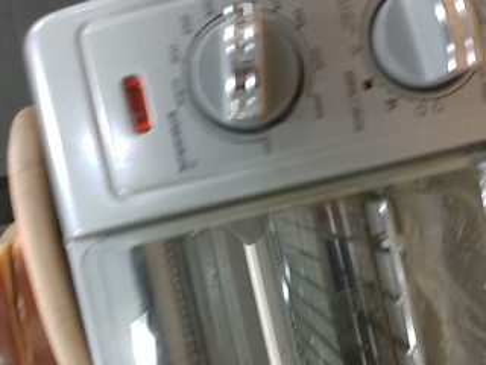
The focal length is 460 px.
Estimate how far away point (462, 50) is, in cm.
13.9
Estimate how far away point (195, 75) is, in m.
0.154
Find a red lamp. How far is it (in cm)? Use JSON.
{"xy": [138, 104], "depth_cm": 15.9}
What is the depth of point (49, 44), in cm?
16.1
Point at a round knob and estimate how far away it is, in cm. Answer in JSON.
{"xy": [240, 69], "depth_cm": 13.5}
